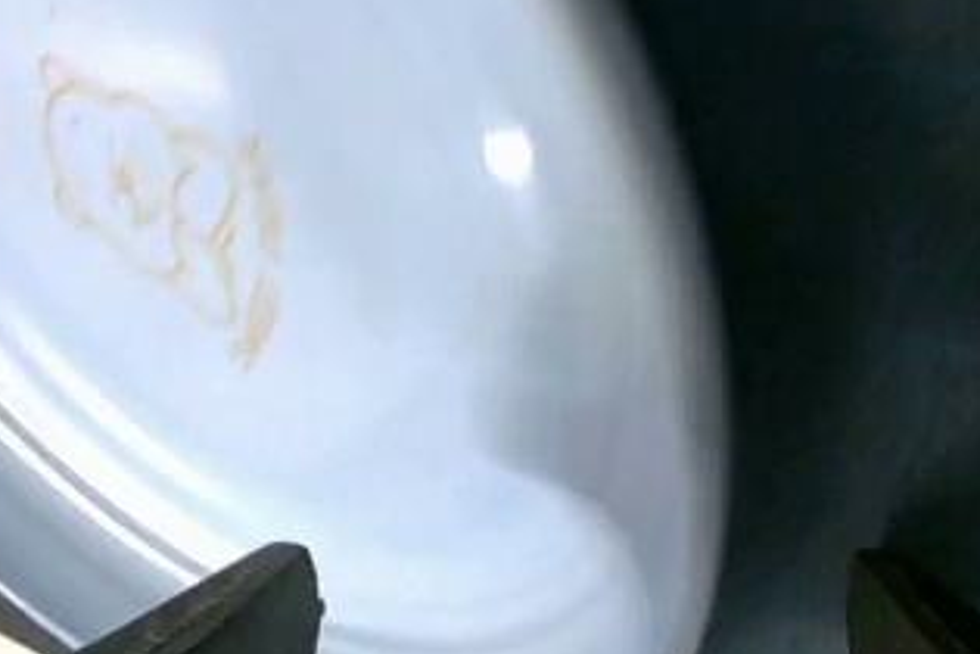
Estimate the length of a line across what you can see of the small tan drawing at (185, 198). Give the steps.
Actual span ~ 4.2 cm
Endpoints: (44, 81), (274, 272)
Span in pixels = sqrt((274 - 44)**2 + (272 - 81)**2) = 299 px
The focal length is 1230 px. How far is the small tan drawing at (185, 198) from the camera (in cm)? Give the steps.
Distance from the camera = focal length * actual span / span in pixels = 1230 * 4.2 / 299 = 17.3 cm
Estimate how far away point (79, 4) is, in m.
0.157
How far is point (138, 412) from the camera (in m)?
0.212
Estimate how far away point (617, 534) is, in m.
0.154
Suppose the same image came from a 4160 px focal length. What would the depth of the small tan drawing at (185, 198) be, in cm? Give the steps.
Distance from the camera = focal length * actual span / span in pixels = 4160 * 4.2 / 299 = 58.4 cm
